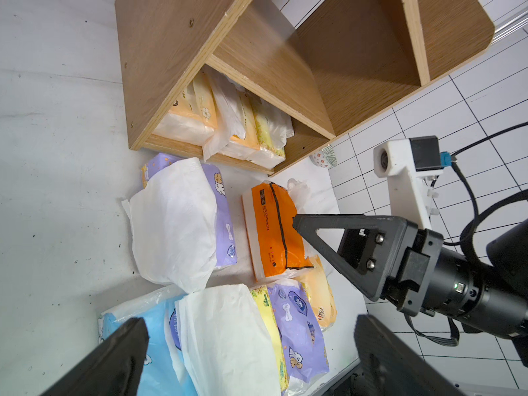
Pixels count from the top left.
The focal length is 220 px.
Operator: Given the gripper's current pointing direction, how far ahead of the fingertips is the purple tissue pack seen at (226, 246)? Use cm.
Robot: Looks like 16.5 cm.
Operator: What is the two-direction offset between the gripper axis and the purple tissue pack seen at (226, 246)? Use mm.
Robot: Shift 20 mm left and 91 mm down.
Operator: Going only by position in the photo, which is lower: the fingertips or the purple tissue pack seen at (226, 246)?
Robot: The fingertips are lower in the photo.
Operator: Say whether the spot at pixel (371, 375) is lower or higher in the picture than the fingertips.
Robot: The spot at pixel (371, 375) is lower in the picture.
